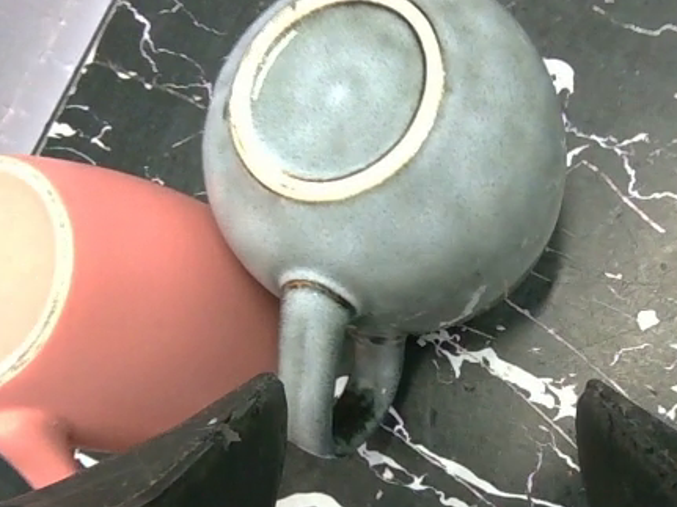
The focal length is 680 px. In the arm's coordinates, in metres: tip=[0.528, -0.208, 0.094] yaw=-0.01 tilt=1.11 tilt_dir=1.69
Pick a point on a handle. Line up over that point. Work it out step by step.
Handle: pixel (24, 434)
Spot straight below the gripper: (488, 413)
Error right in the picture ≈ -0.091 m
Error up in the picture ≈ -0.010 m
Picture right, in the arm's axes = (cos(yaw), sin(yaw)) = (cos(-0.01), sin(-0.01)) = (1.000, -0.010)
Picture up, in the arm's axes = (-sin(yaw), cos(yaw)) = (0.010, 1.000)
Move = error right · picture right + error up · picture up = -0.091 · (1.000, -0.010) + (-0.010) · (0.010, 1.000) = (-0.091, -0.009) m
Goal = tip + move = (0.528, -0.208) + (-0.091, -0.009) = (0.437, -0.217) m
Distance to move = √((-0.091)² + (-0.009)²) = 0.091 m
Lined up already (within 0.02 m)? 0.091 ≥ 0.02, so no
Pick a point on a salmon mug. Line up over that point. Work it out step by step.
Salmon mug: pixel (71, 308)
Spot straight below the gripper: (488, 413)
Error right in the picture ≈ -0.075 m
Error up in the picture ≈ 0.017 m
Picture right, in the arm's axes = (cos(yaw), sin(yaw)) = (cos(-0.01), sin(-0.01)) = (1.000, -0.010)
Picture up, in the arm's axes = (-sin(yaw), cos(yaw)) = (0.010, 1.000)
Move = error right · picture right + error up · picture up = -0.075 · (1.000, -0.010) + 0.017 · (0.010, 1.000) = (-0.075, 0.018) m
Goal = tip + move = (0.528, -0.208) + (-0.075, 0.018) = (0.453, -0.190) m
Distance to move = √((-0.075)² + 0.018²) = 0.077 m
Lined up already (within 0.02 m)? 0.077 ≥ 0.02, so no
